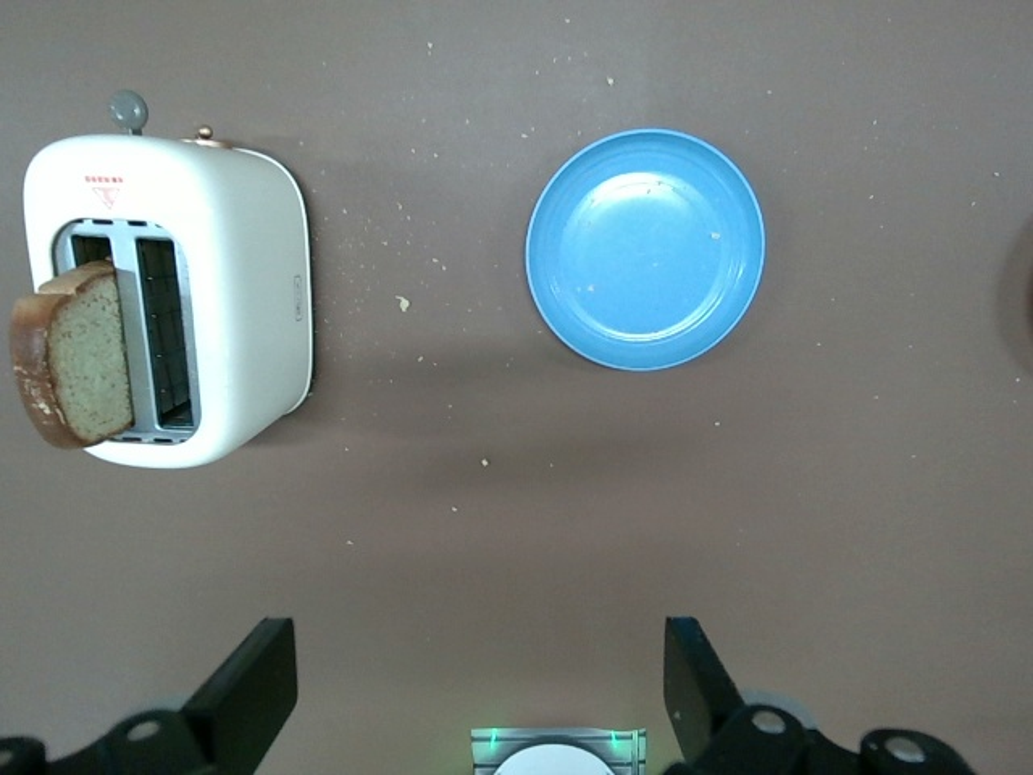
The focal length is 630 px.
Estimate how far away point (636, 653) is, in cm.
65.8
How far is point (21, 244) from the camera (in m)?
0.55
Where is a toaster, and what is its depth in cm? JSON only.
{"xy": [199, 225], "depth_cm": 39.1}
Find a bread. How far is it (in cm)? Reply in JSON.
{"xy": [66, 326], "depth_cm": 36.0}
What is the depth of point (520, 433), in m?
0.59
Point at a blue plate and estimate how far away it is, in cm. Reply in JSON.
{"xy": [648, 226], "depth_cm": 53.0}
